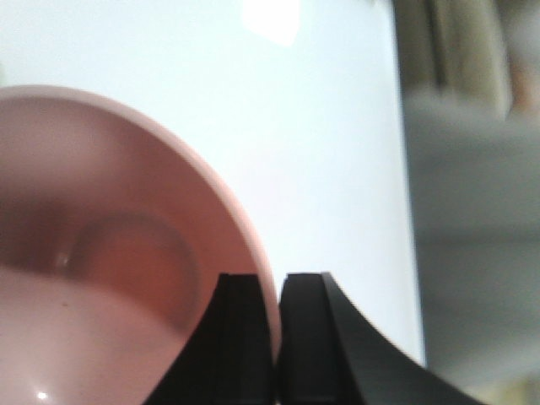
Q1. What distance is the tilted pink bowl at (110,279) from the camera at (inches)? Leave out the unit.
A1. 7.0

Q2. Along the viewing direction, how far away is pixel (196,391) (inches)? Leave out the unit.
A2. 2.9

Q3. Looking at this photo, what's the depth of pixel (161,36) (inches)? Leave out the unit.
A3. 16.7

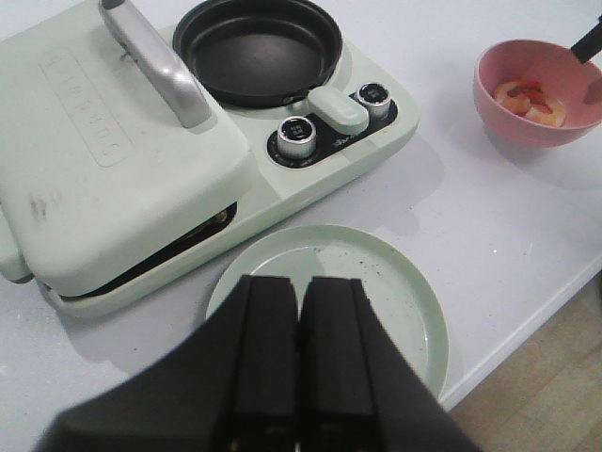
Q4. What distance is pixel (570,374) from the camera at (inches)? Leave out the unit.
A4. 44.6

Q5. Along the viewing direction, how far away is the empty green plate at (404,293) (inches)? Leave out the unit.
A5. 15.2

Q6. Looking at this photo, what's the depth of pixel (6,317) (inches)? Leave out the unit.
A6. 14.5

